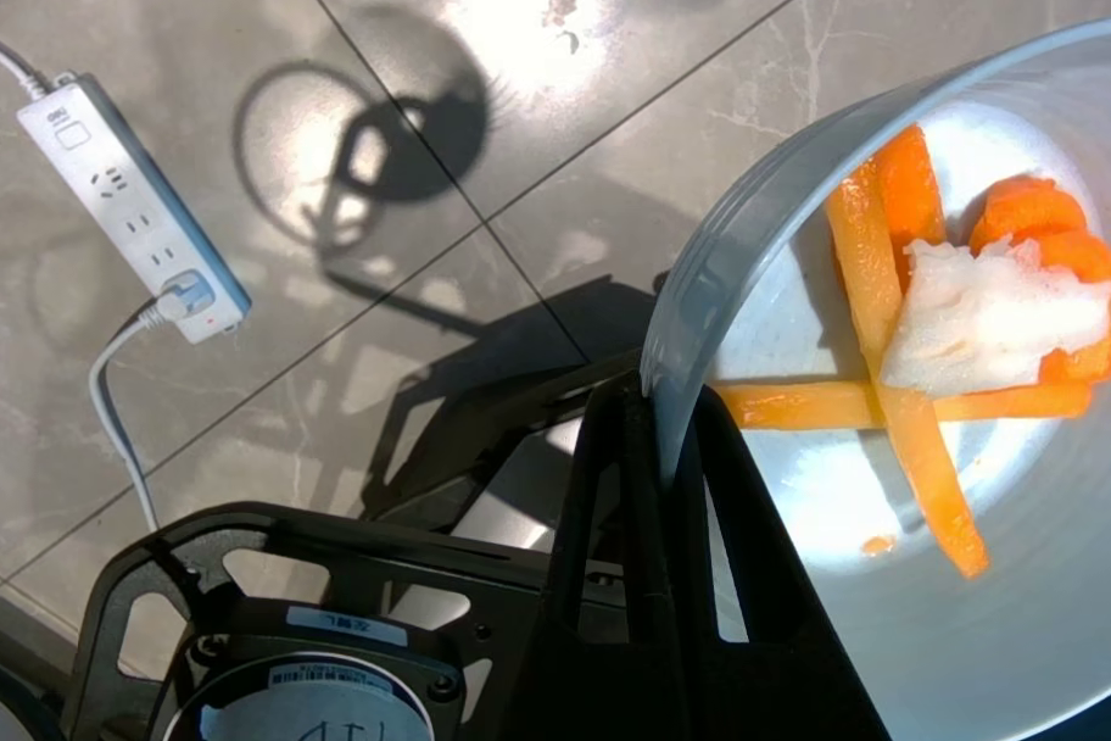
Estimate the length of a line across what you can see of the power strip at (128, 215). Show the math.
Real span ≈ 6.3 cm
Edge pixels: (106, 233), (170, 184)
Apparent span = √((170 - 106)² + (233 - 184)²) = 81 px
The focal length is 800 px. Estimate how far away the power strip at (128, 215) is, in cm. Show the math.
Distance from the camera = focal length × real span / apparent span = 800 × 6.3 / 81 = 62.2 cm
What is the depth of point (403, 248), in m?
0.71
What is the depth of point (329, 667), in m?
0.25
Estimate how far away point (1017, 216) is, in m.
0.13
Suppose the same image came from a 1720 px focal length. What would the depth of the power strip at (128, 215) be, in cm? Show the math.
Distance from the camera = focal length × real span / apparent span = 1720 × 6.3 / 81 = 133.8 cm
